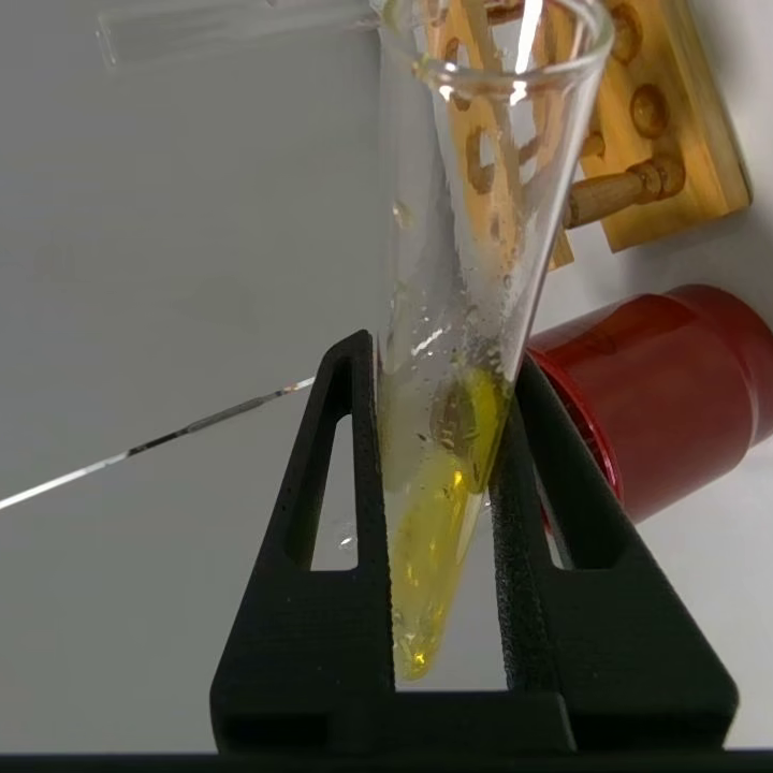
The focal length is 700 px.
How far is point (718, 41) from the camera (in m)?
0.231
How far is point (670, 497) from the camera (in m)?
0.244
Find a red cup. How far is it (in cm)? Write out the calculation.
Pixel: (665, 366)
Endpoints: (625, 301), (727, 470)
Apparent size = √((727 - 625)² + (470 - 301)²) = 197 px
Actual size ≈ 7.2 cm
Distance from the camera = focal length · actual size / apparent size = 700 · 7.2 / 197 = 25.6 cm
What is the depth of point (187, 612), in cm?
40.1
